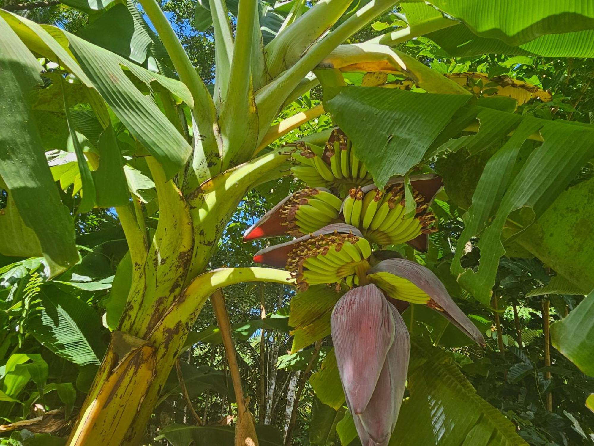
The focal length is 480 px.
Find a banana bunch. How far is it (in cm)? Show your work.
Position in the image: (321, 255)
Opposite edges: (254, 260), (370, 252)
Apparent size = √((370 − 254)² + (260 − 252)²) = 116 px
Physical size ≈ 26.7 cm
Depth = focal length × physical size / apparent size = 480 × 26.7 / 116 = 110.5 cm
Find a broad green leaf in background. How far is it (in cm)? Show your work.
Position in the image: (133, 104)
Opposite edges: (69, 34), (183, 164)
Apparent size = √((183 − 69)² + (164 − 34)²) = 173 px
Physical size ≈ 37.4 cm
Depth = focal length × physical size / apparent size = 480 × 37.4 / 173 = 103.8 cm
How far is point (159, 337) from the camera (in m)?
1.230
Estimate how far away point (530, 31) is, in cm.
98.7
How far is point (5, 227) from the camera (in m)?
1.067
